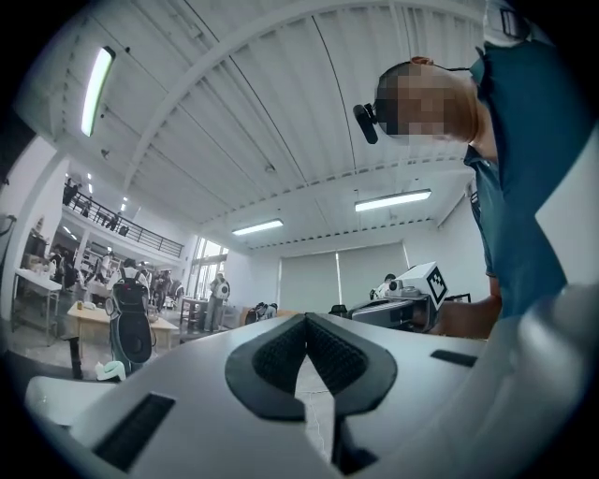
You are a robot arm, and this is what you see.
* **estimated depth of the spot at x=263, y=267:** 4.317 metres
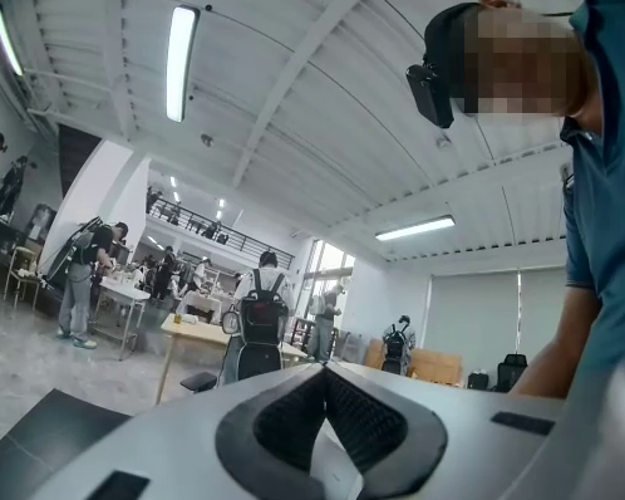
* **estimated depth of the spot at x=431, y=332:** 3.195 metres
